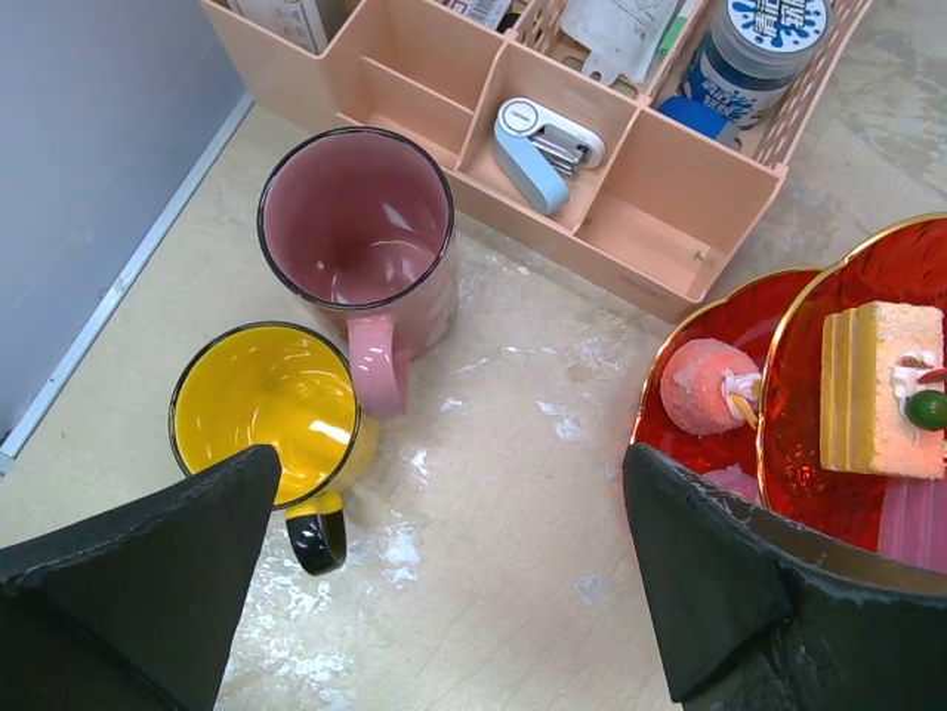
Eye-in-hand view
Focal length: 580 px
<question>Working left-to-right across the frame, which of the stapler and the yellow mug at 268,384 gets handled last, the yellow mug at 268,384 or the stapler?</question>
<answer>the stapler</answer>
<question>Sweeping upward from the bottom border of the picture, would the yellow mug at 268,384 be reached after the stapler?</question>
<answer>no</answer>
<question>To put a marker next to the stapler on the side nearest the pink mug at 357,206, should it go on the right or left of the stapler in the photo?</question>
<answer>left</answer>
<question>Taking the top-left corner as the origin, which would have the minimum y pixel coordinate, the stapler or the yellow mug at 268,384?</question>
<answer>the stapler</answer>
